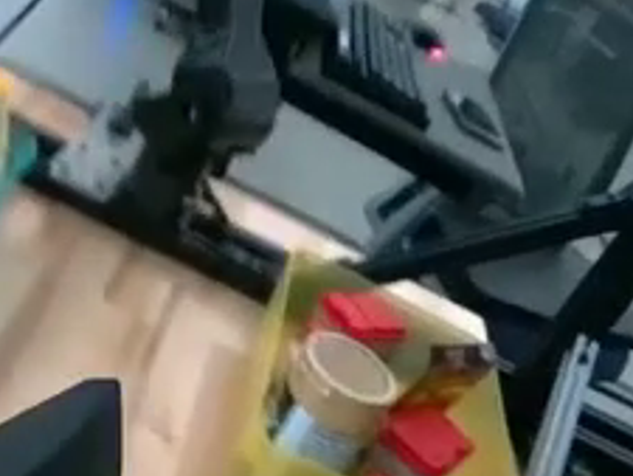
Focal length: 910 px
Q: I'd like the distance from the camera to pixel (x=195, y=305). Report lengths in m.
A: The camera depth at pixel (x=195, y=305) is 0.71 m.
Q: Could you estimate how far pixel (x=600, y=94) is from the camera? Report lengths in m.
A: In camera coordinates, pixel (x=600, y=94) has a depth of 2.13 m.
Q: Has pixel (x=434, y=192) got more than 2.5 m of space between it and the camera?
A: no
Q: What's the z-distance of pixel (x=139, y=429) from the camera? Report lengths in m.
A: The distance between the camera and pixel (x=139, y=429) comes out to 0.56 m.
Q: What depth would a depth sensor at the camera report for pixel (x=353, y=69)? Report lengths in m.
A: The camera depth at pixel (x=353, y=69) is 1.19 m.
